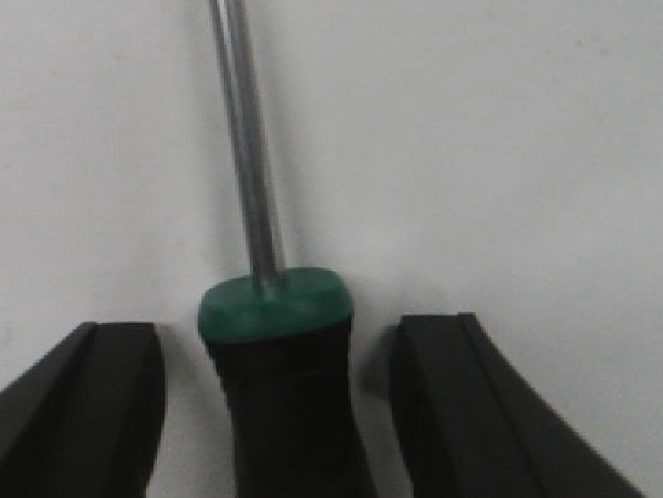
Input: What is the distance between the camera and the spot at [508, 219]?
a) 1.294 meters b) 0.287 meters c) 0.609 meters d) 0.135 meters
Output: d
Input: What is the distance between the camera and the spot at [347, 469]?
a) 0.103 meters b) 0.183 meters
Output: a
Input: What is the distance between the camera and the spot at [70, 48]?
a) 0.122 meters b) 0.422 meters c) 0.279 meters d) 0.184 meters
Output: a
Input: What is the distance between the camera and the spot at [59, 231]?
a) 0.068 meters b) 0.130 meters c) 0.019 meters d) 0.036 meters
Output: b
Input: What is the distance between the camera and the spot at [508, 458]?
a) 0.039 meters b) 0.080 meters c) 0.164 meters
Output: b
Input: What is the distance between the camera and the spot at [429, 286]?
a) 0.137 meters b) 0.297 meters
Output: a
